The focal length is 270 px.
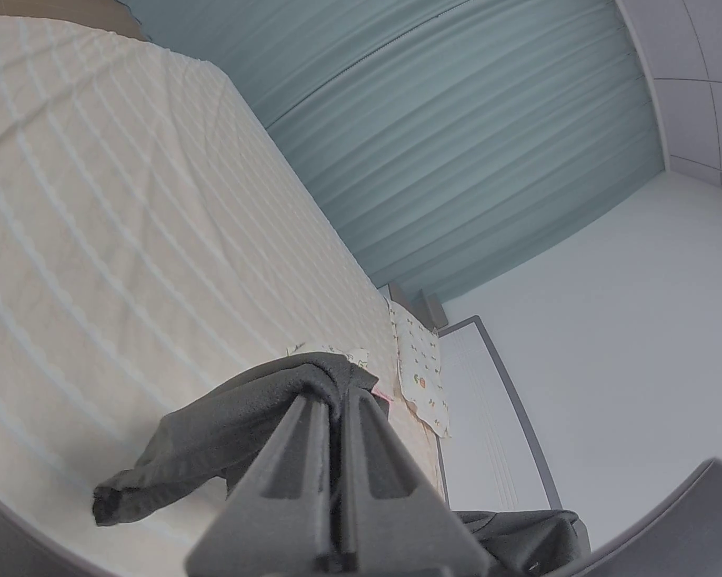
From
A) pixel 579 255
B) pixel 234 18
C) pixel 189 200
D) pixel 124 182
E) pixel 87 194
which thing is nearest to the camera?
pixel 87 194

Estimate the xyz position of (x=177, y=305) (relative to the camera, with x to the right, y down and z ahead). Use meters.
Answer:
(-0.302, 0.035, 0.397)

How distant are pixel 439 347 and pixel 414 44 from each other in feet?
5.87

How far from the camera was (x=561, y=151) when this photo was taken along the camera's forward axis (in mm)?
1434

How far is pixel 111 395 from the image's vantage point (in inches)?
9.75

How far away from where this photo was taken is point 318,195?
162.5cm

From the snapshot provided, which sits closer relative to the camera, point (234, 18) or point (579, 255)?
point (234, 18)

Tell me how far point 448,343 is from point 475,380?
0.34 meters

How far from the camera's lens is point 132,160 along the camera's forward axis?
0.38 meters

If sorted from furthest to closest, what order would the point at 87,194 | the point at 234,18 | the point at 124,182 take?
the point at 234,18, the point at 124,182, the point at 87,194

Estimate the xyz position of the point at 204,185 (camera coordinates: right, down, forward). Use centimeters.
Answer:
(-38.2, -24.7, 57.4)

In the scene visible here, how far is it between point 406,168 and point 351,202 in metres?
0.40

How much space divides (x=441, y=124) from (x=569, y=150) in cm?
91.7

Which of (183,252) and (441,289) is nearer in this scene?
(183,252)

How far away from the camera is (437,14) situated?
1.04 m

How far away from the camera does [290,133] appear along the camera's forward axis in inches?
55.70

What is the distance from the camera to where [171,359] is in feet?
1.15

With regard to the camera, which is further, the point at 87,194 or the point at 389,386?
the point at 389,386

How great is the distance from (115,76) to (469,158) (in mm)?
1701

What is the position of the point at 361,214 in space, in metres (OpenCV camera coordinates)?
(0.006, -0.468, 1.697)

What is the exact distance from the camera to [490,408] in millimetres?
1234

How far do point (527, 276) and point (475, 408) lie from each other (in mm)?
991

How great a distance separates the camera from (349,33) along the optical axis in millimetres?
1110
